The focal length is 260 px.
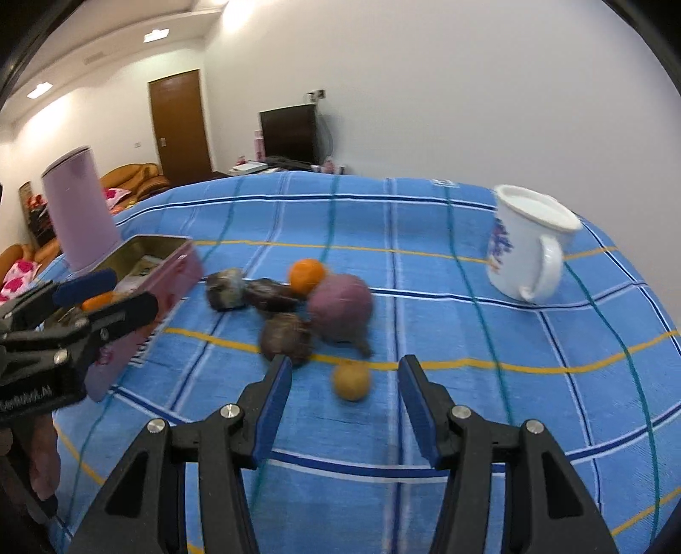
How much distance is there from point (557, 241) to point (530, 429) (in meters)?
0.186

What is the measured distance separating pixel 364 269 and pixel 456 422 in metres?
0.214

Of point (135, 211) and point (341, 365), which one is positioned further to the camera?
point (135, 211)

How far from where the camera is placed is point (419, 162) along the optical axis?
120.7 cm

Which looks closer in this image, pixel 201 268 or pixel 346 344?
pixel 346 344

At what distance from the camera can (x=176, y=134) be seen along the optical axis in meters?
2.930

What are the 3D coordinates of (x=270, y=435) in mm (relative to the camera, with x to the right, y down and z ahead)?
(-25, 49, 79)

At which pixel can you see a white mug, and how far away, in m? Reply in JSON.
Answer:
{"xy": [528, 252], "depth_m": 0.191}

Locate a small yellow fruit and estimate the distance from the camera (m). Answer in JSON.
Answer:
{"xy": [351, 380], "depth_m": 0.152}

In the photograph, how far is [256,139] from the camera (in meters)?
2.098

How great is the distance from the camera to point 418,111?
1.044m

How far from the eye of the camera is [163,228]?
1.180 feet

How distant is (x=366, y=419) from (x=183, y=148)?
4636 mm

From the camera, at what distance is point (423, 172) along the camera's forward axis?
1220mm

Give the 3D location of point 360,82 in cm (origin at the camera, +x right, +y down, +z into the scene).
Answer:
(9.9, -124.2, 116.6)

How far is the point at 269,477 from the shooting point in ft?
0.388

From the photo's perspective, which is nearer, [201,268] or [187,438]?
[187,438]

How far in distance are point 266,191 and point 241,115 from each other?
9.591 ft

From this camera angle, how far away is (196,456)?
0.200 feet
